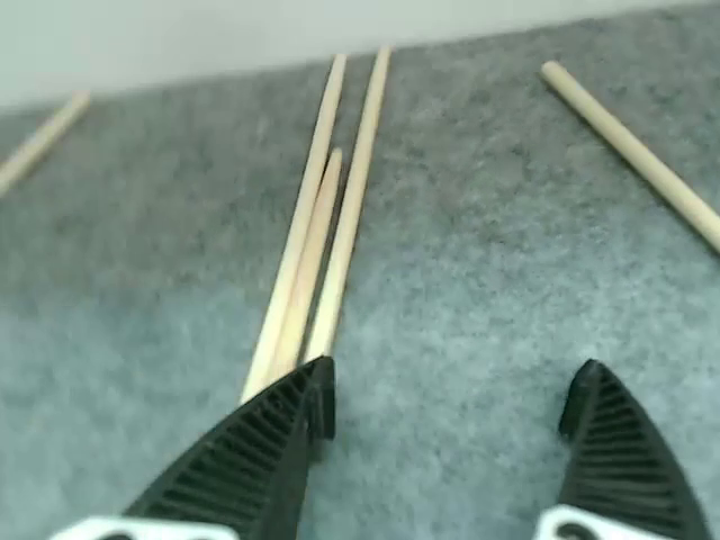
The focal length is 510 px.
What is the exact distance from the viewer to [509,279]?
0.164 meters

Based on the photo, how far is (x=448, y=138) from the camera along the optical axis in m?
0.204

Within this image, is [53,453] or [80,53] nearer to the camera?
[53,453]

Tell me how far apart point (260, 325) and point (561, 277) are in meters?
0.099

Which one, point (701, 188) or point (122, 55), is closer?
point (701, 188)

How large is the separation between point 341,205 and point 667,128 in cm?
12.4

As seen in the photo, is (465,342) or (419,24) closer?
(465,342)

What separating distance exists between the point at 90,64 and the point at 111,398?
182mm

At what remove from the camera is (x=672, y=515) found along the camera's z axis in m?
0.078

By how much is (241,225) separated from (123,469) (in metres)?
0.091

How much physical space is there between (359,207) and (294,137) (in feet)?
0.174

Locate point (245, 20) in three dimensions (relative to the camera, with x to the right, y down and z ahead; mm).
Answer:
(-52, -116, 242)

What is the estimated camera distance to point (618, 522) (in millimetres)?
78

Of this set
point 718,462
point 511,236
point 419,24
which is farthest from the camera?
point 419,24

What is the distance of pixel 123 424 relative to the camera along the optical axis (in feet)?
0.525

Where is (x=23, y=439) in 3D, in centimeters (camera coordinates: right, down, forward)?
(-10.7, 5.5, 16.3)

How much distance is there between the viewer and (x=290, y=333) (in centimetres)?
16.3

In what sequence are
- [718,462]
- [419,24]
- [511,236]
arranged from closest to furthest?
[718,462], [511,236], [419,24]

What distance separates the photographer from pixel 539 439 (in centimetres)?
13.8

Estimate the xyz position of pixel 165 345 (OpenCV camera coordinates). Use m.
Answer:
(-0.064, 0.027, 0.172)

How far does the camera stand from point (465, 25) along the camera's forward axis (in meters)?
0.241

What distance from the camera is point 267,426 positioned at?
0.328ft

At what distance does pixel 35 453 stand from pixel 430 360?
0.127 meters
